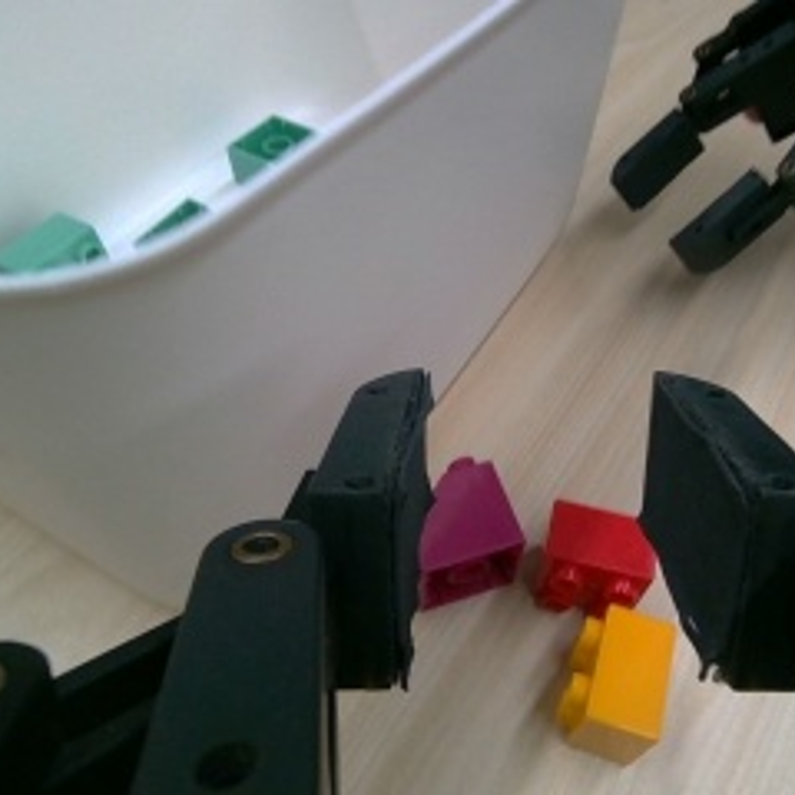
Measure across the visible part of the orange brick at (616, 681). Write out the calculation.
Real size ~ 4.0 cm
Edges: (600, 756), (633, 610)
Size in the image = sqrt((633 - 600)**2 + (756 - 610)**2) = 150 px
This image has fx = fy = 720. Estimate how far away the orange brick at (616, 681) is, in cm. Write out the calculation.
Depth = focal length * real size / size in the image = 720 * 4.0 / 150 = 19.2 cm
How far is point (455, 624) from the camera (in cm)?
22.3
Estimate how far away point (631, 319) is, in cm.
30.7
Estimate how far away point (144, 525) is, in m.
0.16
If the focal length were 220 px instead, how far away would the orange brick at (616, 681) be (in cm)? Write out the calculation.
Depth = focal length * real size / size in the image = 220 * 4.0 / 150 = 5.9 cm
